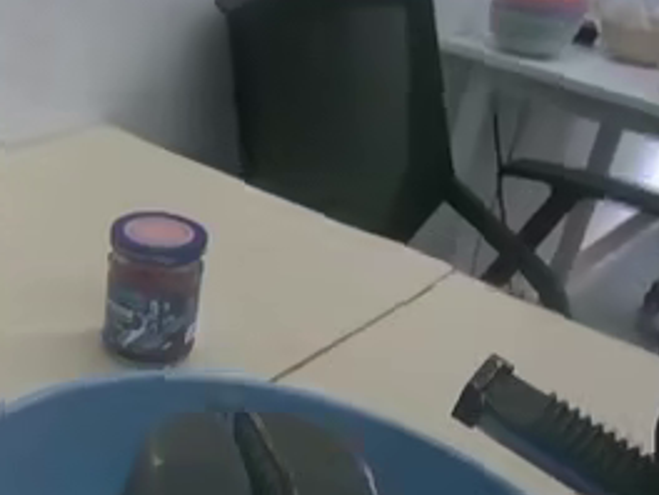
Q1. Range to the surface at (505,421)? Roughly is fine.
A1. approximately 20cm

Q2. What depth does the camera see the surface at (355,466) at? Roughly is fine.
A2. approximately 8cm

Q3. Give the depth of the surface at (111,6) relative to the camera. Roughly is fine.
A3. approximately 87cm

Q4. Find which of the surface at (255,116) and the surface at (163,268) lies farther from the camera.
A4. the surface at (255,116)

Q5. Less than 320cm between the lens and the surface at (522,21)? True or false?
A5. true

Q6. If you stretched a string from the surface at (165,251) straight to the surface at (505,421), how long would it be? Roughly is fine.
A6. approximately 36cm

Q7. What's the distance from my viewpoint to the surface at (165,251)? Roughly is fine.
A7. approximately 54cm

